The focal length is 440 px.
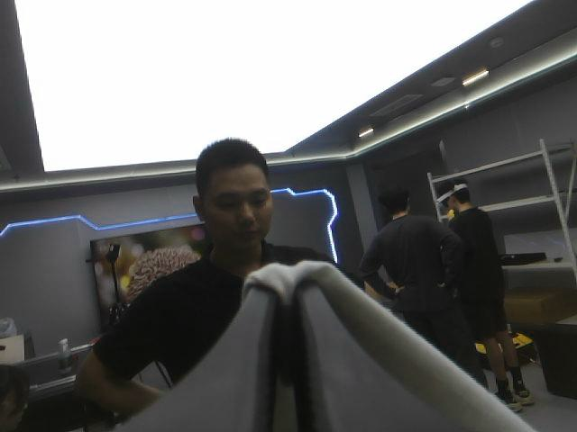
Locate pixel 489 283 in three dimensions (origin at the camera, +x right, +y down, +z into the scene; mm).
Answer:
(1256, 556, 2766)

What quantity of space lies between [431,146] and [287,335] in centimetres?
453.8

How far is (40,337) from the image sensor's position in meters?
3.300

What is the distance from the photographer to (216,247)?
0.914 meters

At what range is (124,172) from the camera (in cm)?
358.4

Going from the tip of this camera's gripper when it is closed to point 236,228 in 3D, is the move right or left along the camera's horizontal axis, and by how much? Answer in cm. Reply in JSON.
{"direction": "left", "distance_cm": 9.4}

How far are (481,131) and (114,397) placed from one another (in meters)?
3.977

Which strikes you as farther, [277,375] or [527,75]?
[527,75]

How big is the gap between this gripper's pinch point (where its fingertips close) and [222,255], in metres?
0.799

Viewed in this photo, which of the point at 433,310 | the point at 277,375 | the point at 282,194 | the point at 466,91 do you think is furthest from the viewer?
the point at 282,194

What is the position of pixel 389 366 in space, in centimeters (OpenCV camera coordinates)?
(2.8, 4.7, 12.2)

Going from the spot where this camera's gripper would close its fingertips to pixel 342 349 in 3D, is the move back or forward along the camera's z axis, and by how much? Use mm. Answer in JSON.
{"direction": "back", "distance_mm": 38}

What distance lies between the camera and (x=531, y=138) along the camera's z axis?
3721mm

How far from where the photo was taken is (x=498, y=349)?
2.784m

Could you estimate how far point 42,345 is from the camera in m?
3.294

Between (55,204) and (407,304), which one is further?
(55,204)

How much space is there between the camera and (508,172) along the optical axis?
3.954 m

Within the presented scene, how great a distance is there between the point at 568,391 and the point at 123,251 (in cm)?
331.3

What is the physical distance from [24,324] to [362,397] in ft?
12.624

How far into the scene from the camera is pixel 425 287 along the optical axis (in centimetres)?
248.3

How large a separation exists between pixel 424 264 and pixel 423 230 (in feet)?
0.612

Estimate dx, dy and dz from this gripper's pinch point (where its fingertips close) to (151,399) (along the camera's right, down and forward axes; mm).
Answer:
(-257, 361, 738)

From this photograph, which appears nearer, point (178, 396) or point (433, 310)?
point (178, 396)

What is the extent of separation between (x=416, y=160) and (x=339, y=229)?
41.18 inches

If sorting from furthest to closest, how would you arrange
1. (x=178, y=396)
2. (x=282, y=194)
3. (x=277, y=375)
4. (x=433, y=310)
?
(x=282, y=194)
(x=433, y=310)
(x=277, y=375)
(x=178, y=396)

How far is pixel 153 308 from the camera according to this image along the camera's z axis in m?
0.864

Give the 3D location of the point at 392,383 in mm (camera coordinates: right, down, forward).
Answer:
(17, 30, 71)
